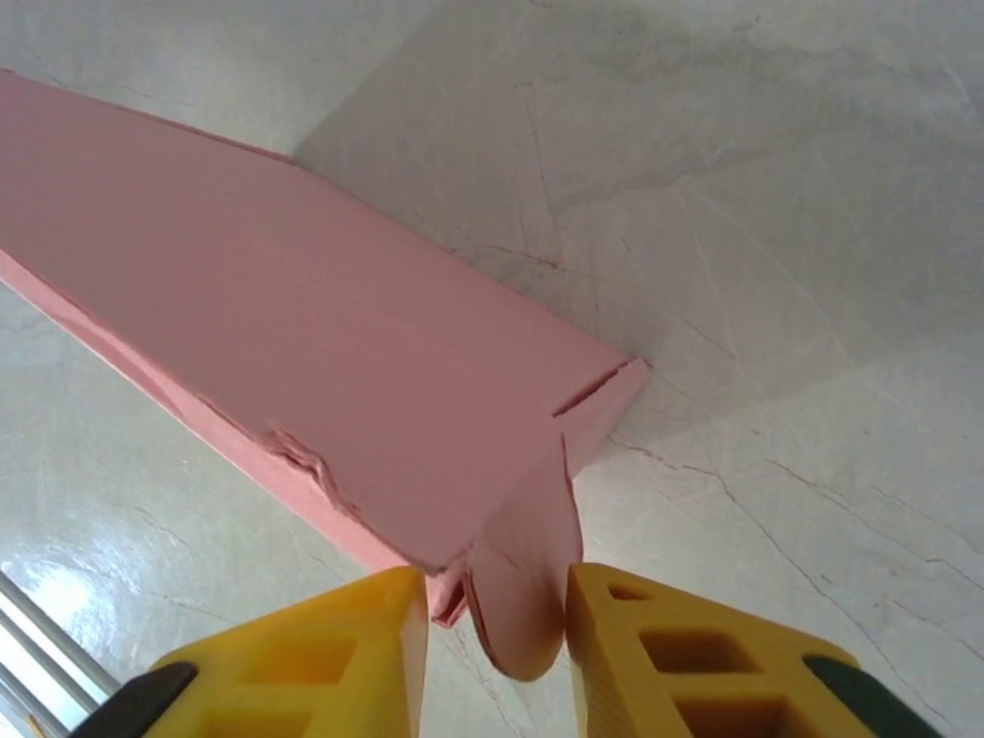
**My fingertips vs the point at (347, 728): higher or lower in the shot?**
higher

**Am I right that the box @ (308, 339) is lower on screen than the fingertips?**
no

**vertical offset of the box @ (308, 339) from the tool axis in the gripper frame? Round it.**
0.03 metres up

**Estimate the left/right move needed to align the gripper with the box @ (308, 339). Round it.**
0.03 metres to the left

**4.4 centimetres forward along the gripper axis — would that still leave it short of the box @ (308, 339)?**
no

